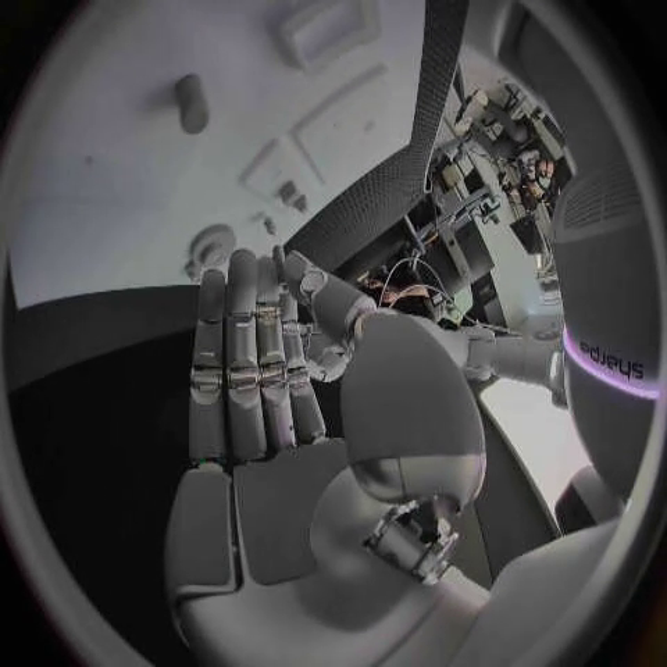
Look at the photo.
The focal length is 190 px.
What margin of depth does the surface at (336, 217) have over the surface at (193, 305), in cm? Use a full sentence.

From the viewpoint, the surface at (336, 217) is farther than the surface at (193, 305) by approximately 7.6 centimetres.

What margin of depth does the surface at (167, 339) have over the gear at (211, 249), in cm? Use a full sentence.

From the viewpoint, the surface at (167, 339) is farther than the gear at (211, 249) by approximately 11.2 centimetres.

What margin of depth does the surface at (286, 185) have over the surface at (231, 186), in cm? Use a full sentence.

From the viewpoint, the surface at (286, 185) is farther than the surface at (231, 186) by approximately 4.9 centimetres.

What margin of depth does the surface at (366, 181) have over the surface at (292, 210), in cm? Use a full sentence.

From the viewpoint, the surface at (366, 181) is farther than the surface at (292, 210) by approximately 4.2 centimetres.

The gear at (211, 249) is how far from the surface at (231, 186), in cm? Use a full sentence.

In the real scene, the surface at (231, 186) and the gear at (211, 249) are separated by 7.2 centimetres, point to point.

